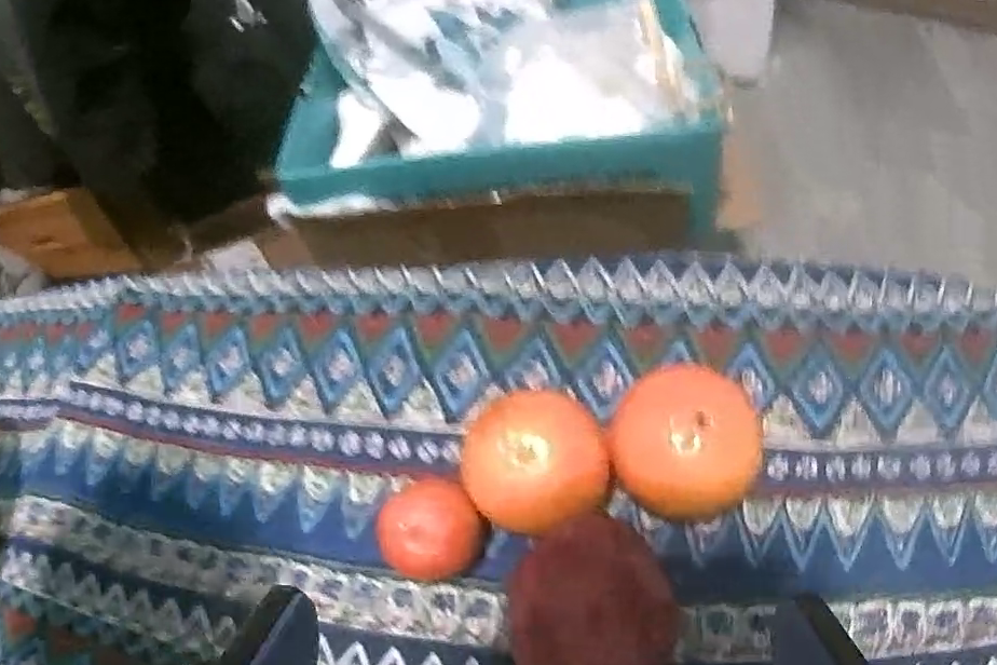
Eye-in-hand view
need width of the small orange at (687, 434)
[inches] about 2.5 inches
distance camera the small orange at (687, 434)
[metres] about 0.262 metres
